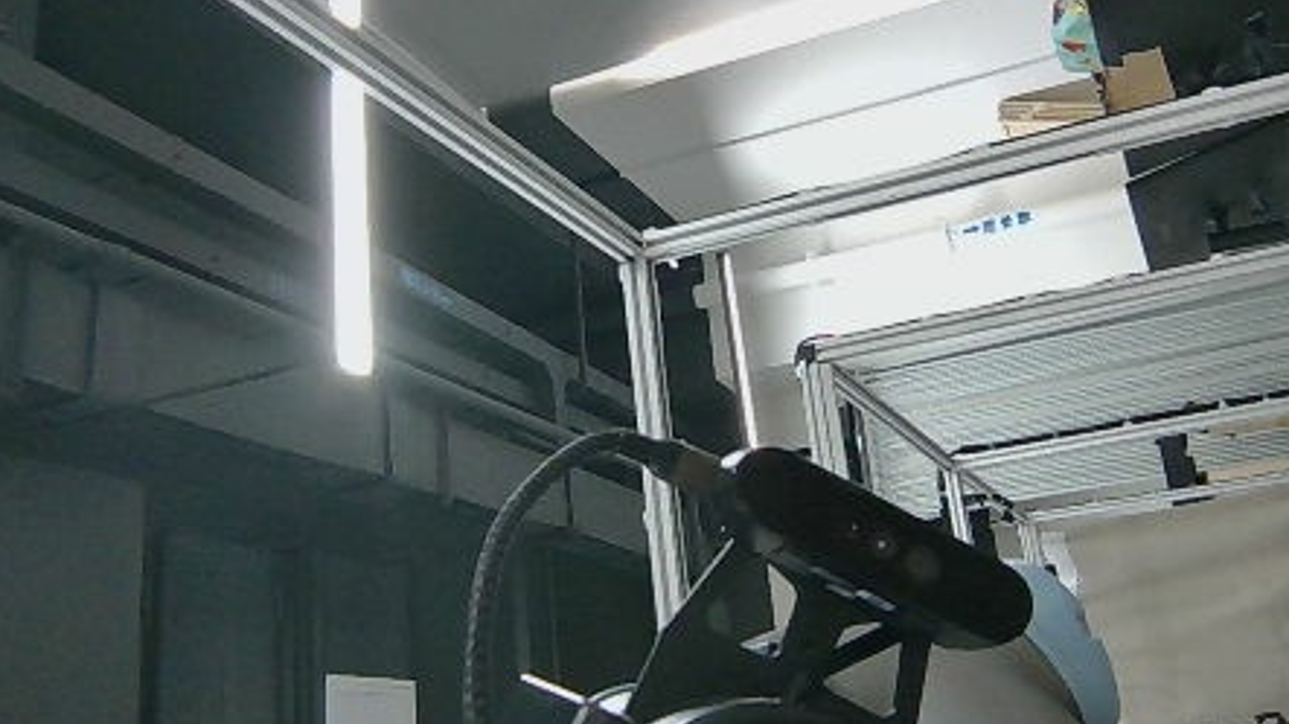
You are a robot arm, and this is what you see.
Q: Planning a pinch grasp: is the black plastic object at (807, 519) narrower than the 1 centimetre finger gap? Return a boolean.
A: False
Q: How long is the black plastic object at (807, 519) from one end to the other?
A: Roughly 8.5 centimetres.
